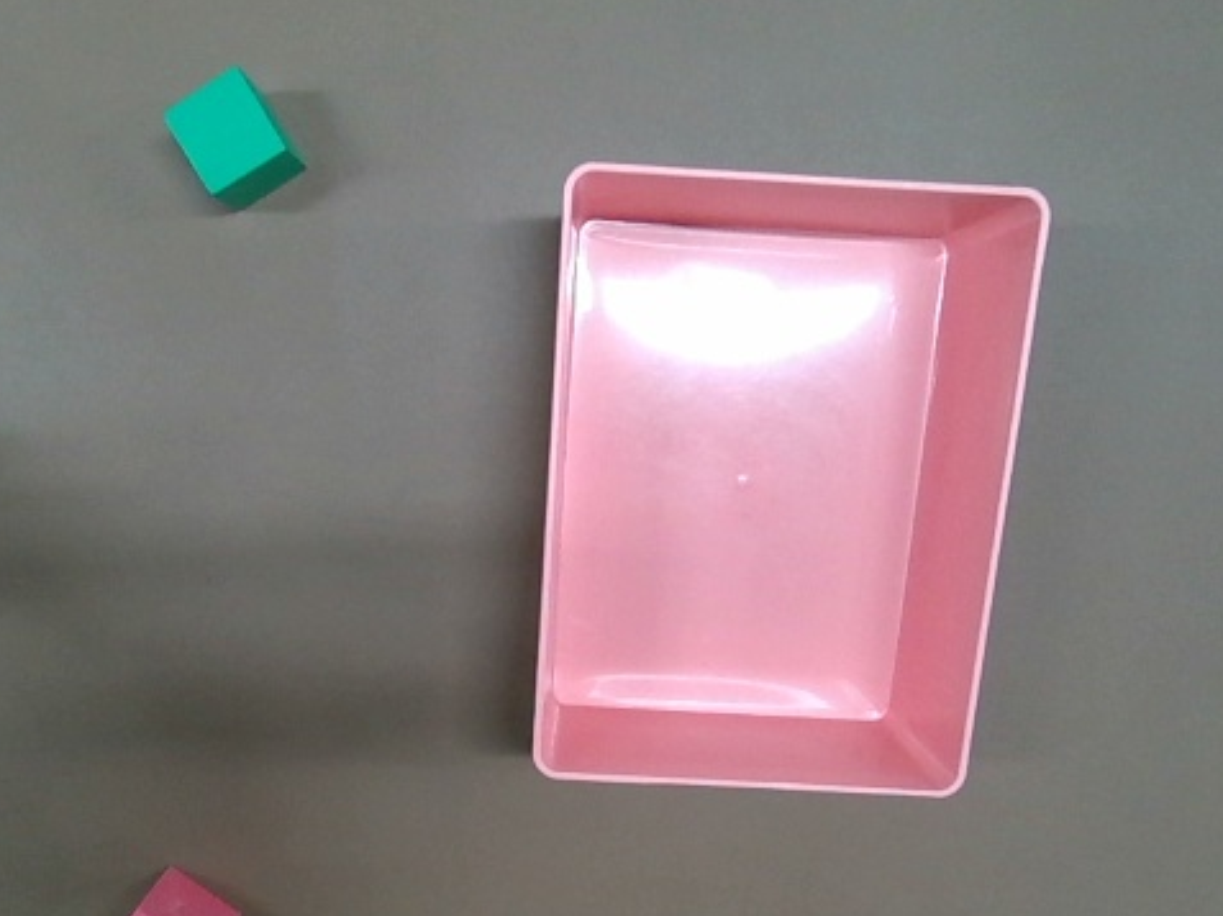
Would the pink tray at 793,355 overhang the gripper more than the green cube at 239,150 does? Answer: Yes.
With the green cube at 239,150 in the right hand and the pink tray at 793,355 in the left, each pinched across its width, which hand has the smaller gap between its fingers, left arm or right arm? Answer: Right arm.
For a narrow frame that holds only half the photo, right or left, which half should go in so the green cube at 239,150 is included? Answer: Left.
